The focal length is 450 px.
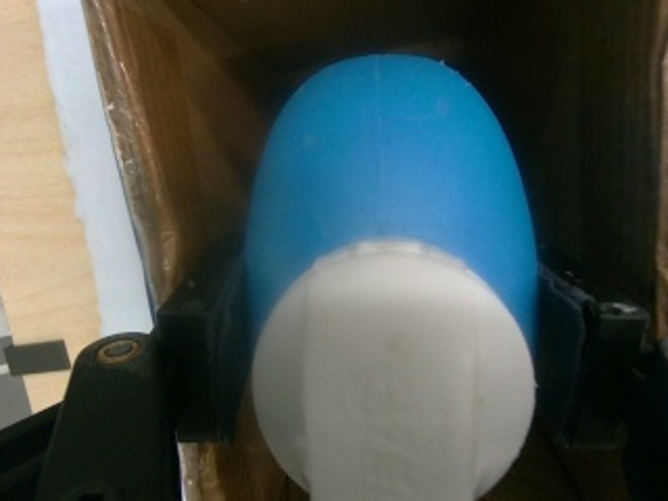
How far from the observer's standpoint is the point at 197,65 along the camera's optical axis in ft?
0.376

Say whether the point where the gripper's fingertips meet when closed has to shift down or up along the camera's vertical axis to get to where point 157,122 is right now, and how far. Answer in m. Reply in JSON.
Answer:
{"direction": "up", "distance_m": 0.034}

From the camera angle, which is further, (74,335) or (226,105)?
(74,335)

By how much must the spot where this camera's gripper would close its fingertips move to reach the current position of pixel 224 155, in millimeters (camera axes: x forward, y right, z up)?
(13, -40, 34)

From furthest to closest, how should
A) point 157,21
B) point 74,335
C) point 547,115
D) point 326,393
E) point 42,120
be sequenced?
point 74,335, point 42,120, point 547,115, point 157,21, point 326,393

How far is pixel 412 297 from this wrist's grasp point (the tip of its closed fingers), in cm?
5.2

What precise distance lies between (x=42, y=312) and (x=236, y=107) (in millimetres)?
241

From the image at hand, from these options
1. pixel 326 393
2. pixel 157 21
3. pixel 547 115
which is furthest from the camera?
pixel 547 115

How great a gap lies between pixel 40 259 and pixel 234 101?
0.736 feet

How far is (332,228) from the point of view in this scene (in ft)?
0.238

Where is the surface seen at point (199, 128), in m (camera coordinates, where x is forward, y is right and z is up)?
(0.113, -0.034, 0.030)

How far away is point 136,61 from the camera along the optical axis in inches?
3.45

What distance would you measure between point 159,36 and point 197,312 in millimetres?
64

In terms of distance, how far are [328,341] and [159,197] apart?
51mm

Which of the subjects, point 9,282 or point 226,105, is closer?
point 226,105

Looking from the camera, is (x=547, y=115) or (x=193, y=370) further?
(x=547, y=115)

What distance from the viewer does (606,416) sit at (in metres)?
0.074

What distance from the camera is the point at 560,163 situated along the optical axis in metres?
0.119

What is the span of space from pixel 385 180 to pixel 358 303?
0.076 feet

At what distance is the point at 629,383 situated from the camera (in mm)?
71

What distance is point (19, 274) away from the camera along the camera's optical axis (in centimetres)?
29.4

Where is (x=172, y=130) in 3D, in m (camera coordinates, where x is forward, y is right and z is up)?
(0.098, -0.035, 0.026)

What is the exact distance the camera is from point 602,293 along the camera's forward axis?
74mm

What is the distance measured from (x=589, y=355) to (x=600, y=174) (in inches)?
1.82

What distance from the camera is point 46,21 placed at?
0.251 metres

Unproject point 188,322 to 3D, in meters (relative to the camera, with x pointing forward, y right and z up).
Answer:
(0.069, -0.022, -0.011)

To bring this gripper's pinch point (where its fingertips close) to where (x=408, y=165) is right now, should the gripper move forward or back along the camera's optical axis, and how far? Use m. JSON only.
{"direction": "back", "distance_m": 0.038}
